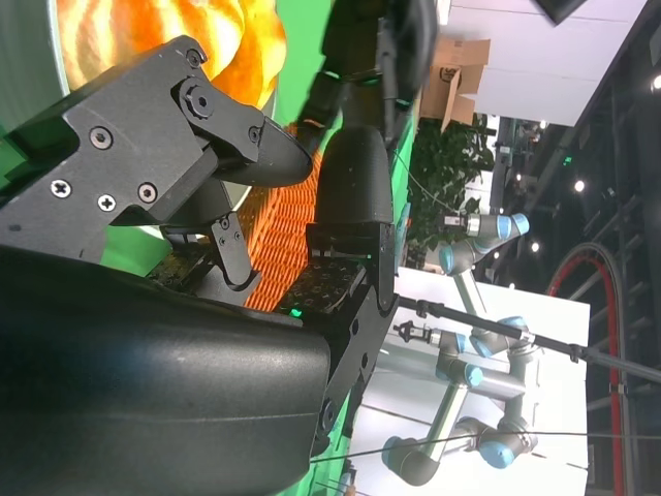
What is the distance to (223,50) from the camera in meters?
0.200

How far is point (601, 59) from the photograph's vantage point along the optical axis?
2.240m

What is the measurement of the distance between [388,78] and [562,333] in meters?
2.050

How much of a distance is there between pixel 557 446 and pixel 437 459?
30.26 inches

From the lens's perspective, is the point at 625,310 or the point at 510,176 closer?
the point at 625,310

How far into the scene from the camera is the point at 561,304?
2.020m

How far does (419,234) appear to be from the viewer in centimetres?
485.4

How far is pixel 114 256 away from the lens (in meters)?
0.302

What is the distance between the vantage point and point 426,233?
479.4 centimetres

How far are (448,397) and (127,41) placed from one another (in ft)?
4.878

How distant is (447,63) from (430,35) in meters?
2.144

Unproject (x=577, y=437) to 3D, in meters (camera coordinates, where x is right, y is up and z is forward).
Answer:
(1.077, -0.848, 1.762)

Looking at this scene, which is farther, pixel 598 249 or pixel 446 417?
pixel 598 249

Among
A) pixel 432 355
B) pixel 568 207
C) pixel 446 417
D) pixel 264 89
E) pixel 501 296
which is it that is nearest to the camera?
pixel 264 89

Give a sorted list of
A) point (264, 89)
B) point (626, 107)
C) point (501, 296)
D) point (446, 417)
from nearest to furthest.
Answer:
point (264, 89), point (446, 417), point (501, 296), point (626, 107)

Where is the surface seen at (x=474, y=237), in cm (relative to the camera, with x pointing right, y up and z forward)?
(47.0, 3.2, 135.2)

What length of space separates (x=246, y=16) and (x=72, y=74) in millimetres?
100

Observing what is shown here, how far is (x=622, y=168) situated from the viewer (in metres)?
4.295

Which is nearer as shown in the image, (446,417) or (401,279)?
(446,417)

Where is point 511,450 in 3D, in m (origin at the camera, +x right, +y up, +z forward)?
(0.679, -0.782, 1.528)

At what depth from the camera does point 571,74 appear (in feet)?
7.740

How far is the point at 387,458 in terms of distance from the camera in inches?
58.12

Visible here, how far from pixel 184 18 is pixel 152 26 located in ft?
0.051
